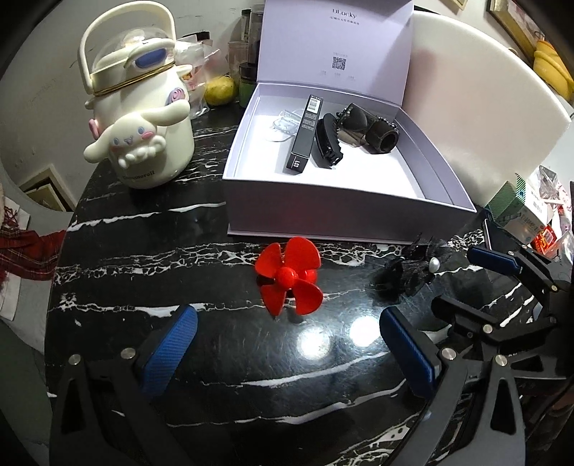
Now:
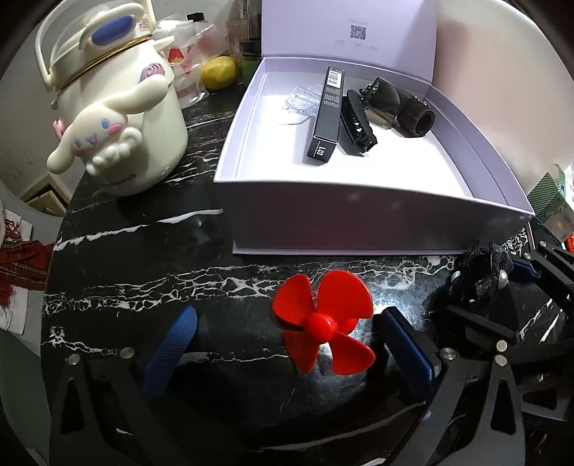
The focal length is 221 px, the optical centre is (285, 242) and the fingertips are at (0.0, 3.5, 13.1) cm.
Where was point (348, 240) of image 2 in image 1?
[312, 226]
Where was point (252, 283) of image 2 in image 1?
[240, 255]
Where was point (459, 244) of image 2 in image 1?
[407, 236]
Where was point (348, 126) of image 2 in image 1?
[320, 145]
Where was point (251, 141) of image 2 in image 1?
[245, 153]
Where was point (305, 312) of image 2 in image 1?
[276, 268]
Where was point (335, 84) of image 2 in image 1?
[313, 110]
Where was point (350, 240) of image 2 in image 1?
[313, 226]
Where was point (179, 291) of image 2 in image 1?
[185, 260]
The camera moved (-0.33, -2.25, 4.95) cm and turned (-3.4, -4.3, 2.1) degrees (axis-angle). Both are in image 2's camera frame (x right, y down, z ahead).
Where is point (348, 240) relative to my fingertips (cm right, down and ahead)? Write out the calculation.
Same point in image 1: (312, 226)
Lens distortion: small
Corrected for the turn = (312, 226) rotated by (3.4, 4.3, -2.1) degrees = (328, 211)
Parallax in y = 211 - 240 = -29 px
Pixels from centre = 211 - 242 = -31 px
Depth = (focal length * move down - pixels from centre * move ahead) / parallax = (221 * (-2.25) - (-31) * 4.95) / (-29) = (-497.25 - (-153.45)) / (-29) = -343.8 / (-29) = 11.9 cm
Right of the camera = (x - centre x) * depth / focal length = (348 - 285) * 11.9 / 221 = 3.4 cm
Down from the camera = (y - centre y) * depth / focal length = (240 - 242) * 11.9 / 221 = -0.1 cm
From the fingertips = (right, down, depth) - fingertips = (3.4, -0.1, 11.9) - (0.0, 3.5, 13.1) = (3.4, -3.6, -1.2) cm
If I closed now, would that point be between the fingertips? no
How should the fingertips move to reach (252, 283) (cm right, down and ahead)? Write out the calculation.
Same point in image 1: (240, 255)
Lens distortion: small
Corrected for the turn = (240, 255) rotated by (3.4, 4.3, -2.1) degrees = (257, 243)
Parallax in y = 243 - 283 = -40 px
Pixels from centre = 243 - 242 = 1 px
Depth = (focal length * move down - pixels from centre * move ahead) / parallax = (221 * (-2.25) - 1 * 4.95) / (-40) = (-497.25 - 4.95) / (-40) = -502.2 / (-40) = 12.6 cm
Right of the camera = (x - centre x) * depth / focal length = (252 - 285) * 12.6 / 221 = -1.9 cm
Down from the camera = (y - centre y) * depth / focal length = (283 - 242) * 12.6 / 221 = 2.3 cm
From the fingertips = (right, down, depth) - fingertips = (-1.9, 2.3, 12.6) - (0.0, 3.5, 13.1) = (-1.9, -1.2, -0.5) cm
If I closed now, would that point be between the fingertips? maybe
